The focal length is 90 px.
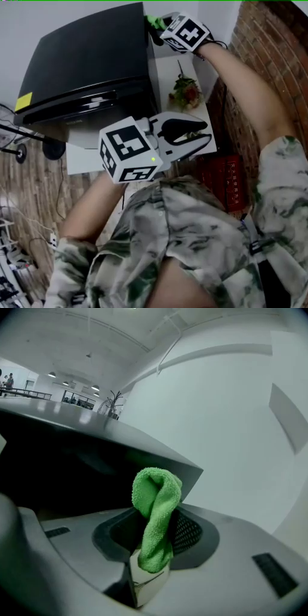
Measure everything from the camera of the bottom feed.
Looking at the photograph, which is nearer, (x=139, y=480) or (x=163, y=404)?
(x=139, y=480)

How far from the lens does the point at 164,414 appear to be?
70.8 cm

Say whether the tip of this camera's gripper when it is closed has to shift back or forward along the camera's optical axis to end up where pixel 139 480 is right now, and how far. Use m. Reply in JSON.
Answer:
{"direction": "back", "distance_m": 0.024}

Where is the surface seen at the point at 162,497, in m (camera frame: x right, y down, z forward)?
(0.007, 0.034, 0.082)

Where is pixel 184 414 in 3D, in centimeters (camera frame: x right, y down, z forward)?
(20.9, -32.5, 55.2)

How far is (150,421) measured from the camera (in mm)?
841

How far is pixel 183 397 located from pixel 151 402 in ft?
1.450

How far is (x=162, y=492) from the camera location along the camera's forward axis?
82mm

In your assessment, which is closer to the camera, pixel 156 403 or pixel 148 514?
pixel 148 514

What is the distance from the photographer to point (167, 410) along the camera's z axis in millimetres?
685

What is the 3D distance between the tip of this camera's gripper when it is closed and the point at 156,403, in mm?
970

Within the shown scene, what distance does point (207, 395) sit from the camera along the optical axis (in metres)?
0.433

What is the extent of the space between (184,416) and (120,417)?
1628 mm

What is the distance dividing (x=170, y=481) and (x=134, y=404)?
1555mm

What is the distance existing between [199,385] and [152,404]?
53.2 cm

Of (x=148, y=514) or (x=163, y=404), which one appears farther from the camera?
(x=163, y=404)

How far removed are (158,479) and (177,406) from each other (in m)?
0.703

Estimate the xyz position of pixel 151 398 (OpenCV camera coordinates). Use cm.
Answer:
(-2.9, -73.3, 91.9)

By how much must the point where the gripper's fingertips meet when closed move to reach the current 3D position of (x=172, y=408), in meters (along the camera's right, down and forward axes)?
(0.146, -0.472, 0.539)

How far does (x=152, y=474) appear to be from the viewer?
0.085 meters

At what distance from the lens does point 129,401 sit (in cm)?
156.8

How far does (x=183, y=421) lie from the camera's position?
0.553 metres

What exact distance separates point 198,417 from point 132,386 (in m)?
2.475

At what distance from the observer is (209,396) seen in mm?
426
